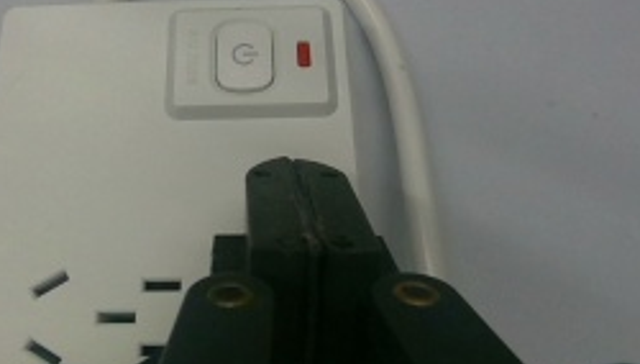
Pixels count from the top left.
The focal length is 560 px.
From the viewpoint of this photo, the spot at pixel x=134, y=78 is 13 cm away.
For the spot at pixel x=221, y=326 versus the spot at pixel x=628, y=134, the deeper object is the spot at pixel x=628, y=134.
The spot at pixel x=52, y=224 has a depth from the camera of 11 cm.
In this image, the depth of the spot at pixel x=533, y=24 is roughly 17 cm.
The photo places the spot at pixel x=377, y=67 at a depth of 16 cm.
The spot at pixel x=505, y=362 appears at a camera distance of 6 cm.
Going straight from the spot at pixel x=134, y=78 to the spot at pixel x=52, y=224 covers 4 cm.
